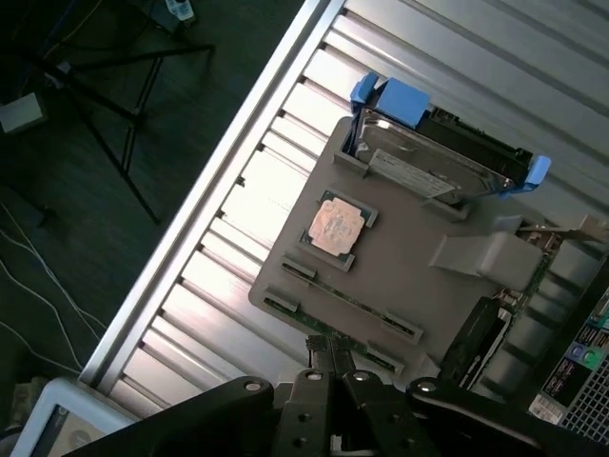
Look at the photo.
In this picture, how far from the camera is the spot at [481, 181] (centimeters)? 22.4cm
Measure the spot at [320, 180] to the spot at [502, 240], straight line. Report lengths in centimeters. 18.6cm
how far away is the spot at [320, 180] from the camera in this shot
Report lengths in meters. 0.366m
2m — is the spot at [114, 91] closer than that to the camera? Yes
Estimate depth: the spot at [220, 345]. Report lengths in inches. 15.0in
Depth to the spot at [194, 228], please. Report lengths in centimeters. 38.6cm
